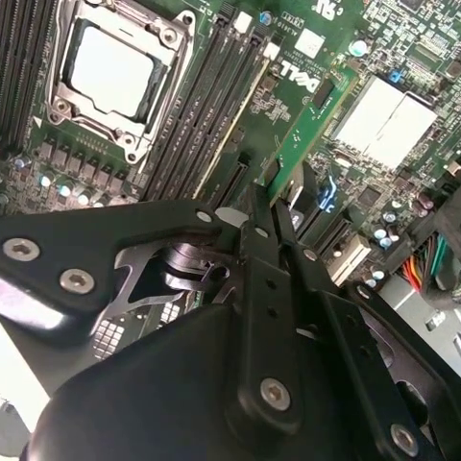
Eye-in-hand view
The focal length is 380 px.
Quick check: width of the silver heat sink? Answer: Best guess: 1.8 in.
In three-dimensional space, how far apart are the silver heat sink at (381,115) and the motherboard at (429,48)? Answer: approx 1.7 in
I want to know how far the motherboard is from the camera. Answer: Roughly 8.3 in from the viewpoint.
